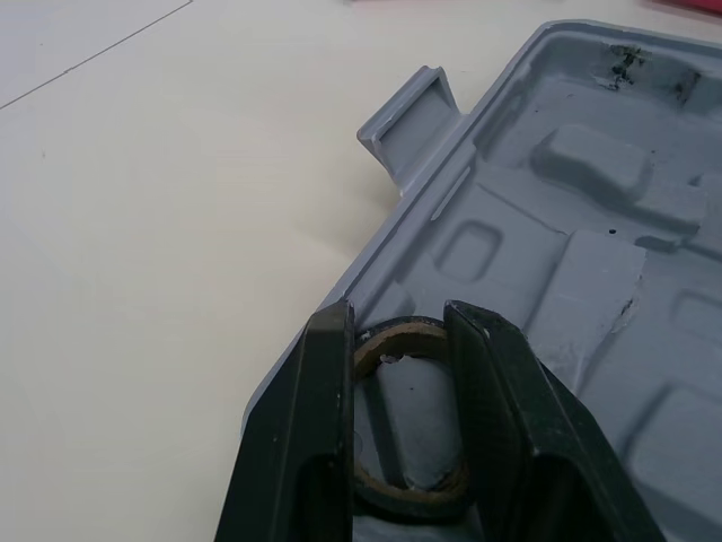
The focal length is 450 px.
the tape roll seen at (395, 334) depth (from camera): 10 centimetres
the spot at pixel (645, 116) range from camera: 16 centimetres
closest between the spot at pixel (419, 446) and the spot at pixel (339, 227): the spot at pixel (419, 446)
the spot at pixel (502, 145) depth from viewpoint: 15 centimetres
